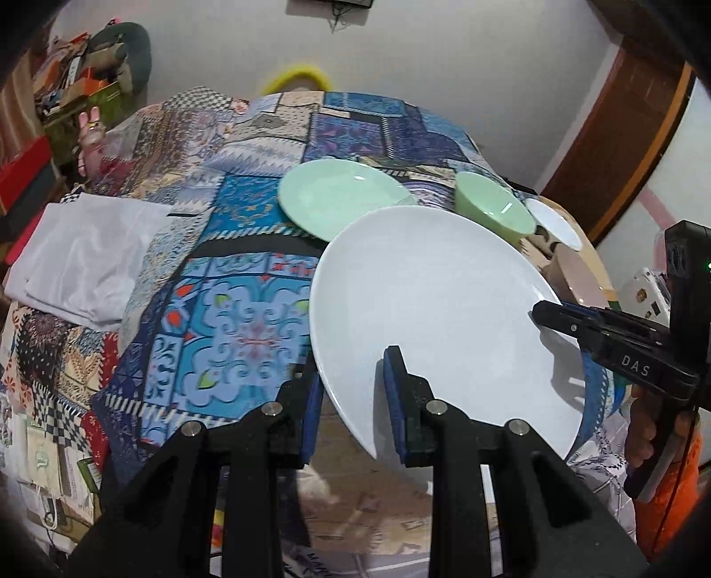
Prompt: Estimate the distance from the camera to point (445, 114). (Unit: cm)
Response: Its depth is about 142.5 cm.

Prompt: From the camera's point of view, is point (334, 113) or point (498, 217) farther away?
Response: Point (334, 113) is more distant.

Prompt: Quick one: depth of point (203, 87)? (Unit: cm)
Response: I'd say 61.9 cm.

Prompt: Okay, how far behind point (500, 340) does point (213, 275) sit? (Unit: cm)
Response: About 8.4 cm.

Prompt: Tell me the distance between the camera and point (558, 284). (Unit: cm)
Response: Approximately 27.8 cm.

Prompt: Quick check: how far is point (334, 113) from point (500, 340)? (Unit: cm)
Response: About 73.9 cm, straight-line.

